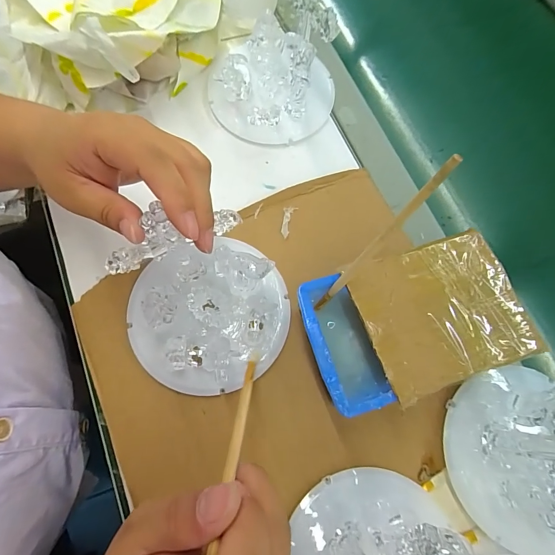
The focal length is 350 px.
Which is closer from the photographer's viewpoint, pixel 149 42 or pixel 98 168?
pixel 98 168

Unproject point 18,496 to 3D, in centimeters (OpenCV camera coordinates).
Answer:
(-14.9, 12.6, 20.0)

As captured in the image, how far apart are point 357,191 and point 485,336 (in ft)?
0.560

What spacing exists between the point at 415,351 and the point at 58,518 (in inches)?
11.02

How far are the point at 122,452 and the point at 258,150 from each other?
0.292m

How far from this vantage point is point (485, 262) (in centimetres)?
25.7

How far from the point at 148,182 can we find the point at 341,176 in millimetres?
217

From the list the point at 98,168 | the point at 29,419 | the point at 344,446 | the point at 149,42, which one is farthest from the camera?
the point at 149,42

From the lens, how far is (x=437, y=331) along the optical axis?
0.802 ft

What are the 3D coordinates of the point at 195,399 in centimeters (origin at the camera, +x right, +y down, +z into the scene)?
(-6.5, 9.6, 27.3)

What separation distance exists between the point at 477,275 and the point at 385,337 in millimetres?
84

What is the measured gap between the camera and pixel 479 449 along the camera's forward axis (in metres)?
0.265

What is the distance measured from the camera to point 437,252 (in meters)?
0.260

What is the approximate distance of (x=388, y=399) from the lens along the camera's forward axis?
0.759 ft

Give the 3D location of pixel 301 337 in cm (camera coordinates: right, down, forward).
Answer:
(2.0, 5.0, 29.2)

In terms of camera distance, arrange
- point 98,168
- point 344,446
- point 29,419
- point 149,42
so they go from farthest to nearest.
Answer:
point 149,42
point 344,446
point 29,419
point 98,168

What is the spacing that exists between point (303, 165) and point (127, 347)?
0.232m

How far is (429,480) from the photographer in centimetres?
26.4

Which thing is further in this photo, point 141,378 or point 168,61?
point 168,61

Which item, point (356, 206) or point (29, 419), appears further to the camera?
point (356, 206)

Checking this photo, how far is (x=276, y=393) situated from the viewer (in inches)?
10.93

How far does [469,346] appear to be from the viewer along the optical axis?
0.242 m

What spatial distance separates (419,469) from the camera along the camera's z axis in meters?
0.266
